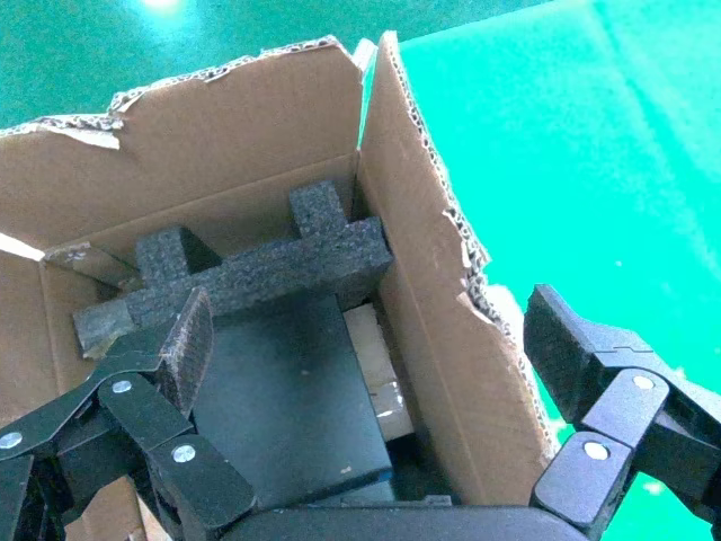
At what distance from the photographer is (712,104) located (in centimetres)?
50.2

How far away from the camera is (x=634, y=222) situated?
1.576 feet

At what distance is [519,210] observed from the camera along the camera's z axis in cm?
47.2

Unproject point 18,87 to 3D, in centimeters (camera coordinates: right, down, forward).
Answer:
(-36.1, -19.4, 49.8)

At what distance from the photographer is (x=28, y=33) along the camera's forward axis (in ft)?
1.672

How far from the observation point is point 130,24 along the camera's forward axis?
0.515 m

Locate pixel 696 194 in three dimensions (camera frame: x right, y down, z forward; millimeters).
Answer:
(325, -74, 488)

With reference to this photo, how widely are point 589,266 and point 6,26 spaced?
65.5 centimetres

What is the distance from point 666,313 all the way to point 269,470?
0.391 metres

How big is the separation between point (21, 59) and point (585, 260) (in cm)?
61.3

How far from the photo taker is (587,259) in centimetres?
47.2

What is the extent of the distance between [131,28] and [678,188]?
58.3 centimetres

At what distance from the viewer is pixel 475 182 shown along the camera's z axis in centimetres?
47.2

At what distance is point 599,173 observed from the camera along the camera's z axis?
19.07 inches

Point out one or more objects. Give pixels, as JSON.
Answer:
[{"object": "box", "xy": [384, 373]}, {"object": "carton wall", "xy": [432, 339]}]
